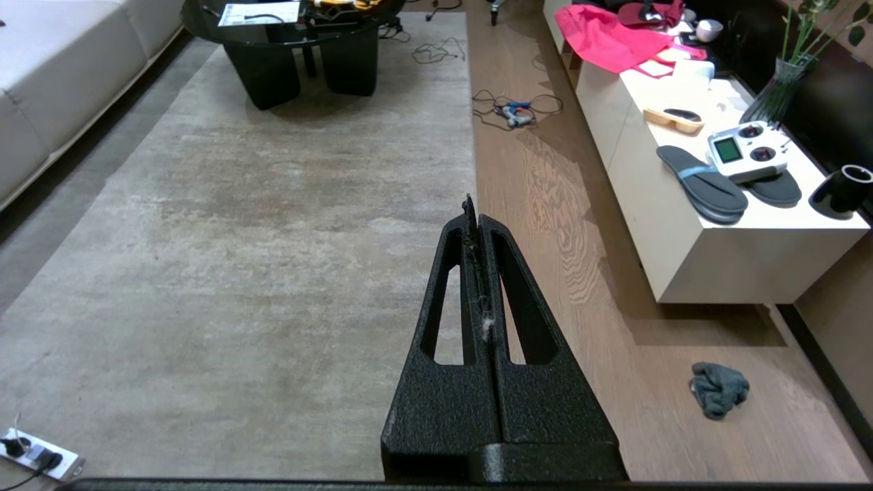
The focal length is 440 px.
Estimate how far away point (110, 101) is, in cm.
184.4
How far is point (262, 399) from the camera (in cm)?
112.9
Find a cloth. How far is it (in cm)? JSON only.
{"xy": [719, 384], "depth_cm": 110.3}
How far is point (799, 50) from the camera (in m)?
1.111
